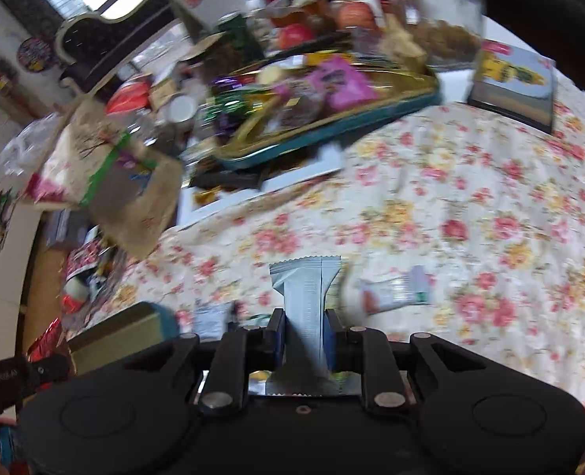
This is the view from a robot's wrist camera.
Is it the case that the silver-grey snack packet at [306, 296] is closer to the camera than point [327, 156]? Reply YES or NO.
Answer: YES
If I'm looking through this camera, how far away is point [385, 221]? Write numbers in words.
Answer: twenty-seven centimetres
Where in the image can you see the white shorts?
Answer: can't see any white shorts
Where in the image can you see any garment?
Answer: no garment in view
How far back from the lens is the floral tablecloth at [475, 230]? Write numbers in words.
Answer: twenty-three centimetres
